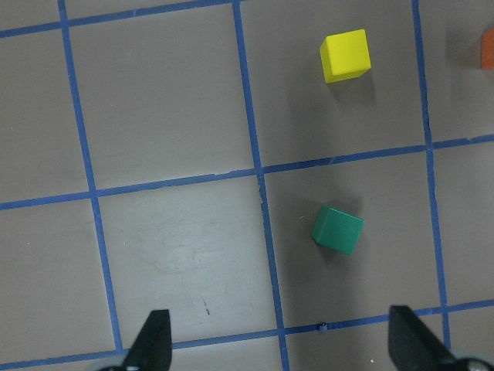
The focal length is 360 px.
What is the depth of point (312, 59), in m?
0.490
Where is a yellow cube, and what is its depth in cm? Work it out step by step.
Position in the image: (345, 58)
Endpoints: (322, 60), (368, 51)
Size in pixels = sqrt((368 - 322)^2 + (60 - 51)^2) = 47 px
Actual size ≈ 5.8 cm
Distance from the camera = focal length * actual size / size in pixels = 360 * 5.8 / 47 = 44.4 cm
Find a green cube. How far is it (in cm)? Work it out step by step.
Position in the image: (336, 229)
Endpoints: (316, 222), (357, 238)
Size in pixels = sqrt((357 - 316)^2 + (238 - 222)^2) = 44 px
Actual size ≈ 5.8 cm
Distance from the camera = focal length * actual size / size in pixels = 360 * 5.8 / 44 = 47.5 cm
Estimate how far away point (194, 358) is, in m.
0.542
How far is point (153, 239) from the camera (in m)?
0.522
